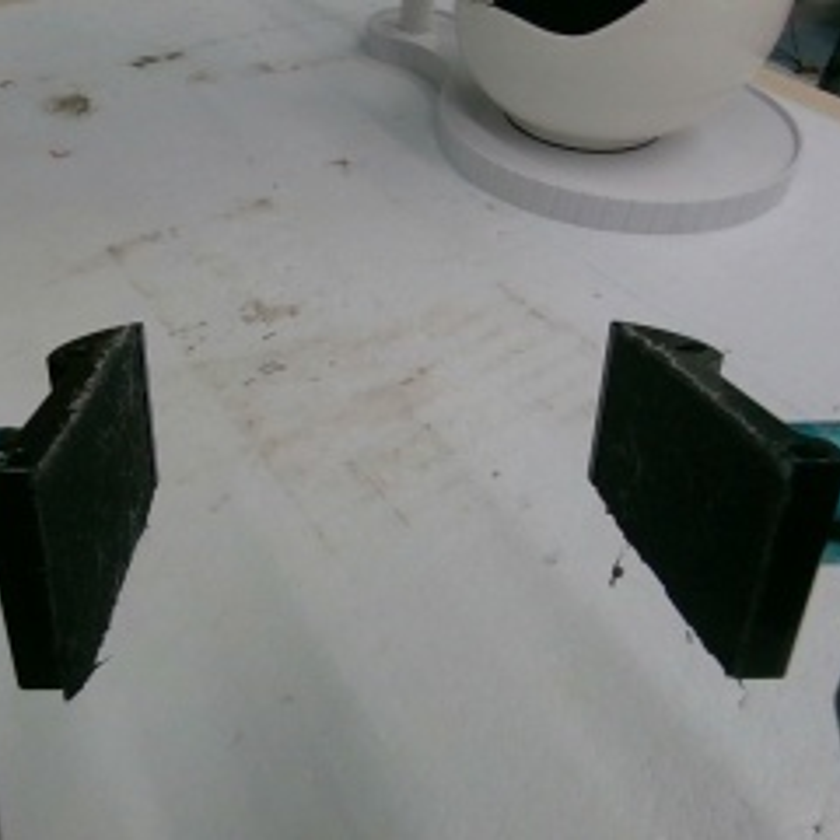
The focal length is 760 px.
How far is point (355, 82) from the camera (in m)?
0.419
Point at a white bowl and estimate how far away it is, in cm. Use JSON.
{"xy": [607, 89], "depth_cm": 29.7}
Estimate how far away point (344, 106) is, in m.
0.399
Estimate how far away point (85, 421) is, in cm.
9.1
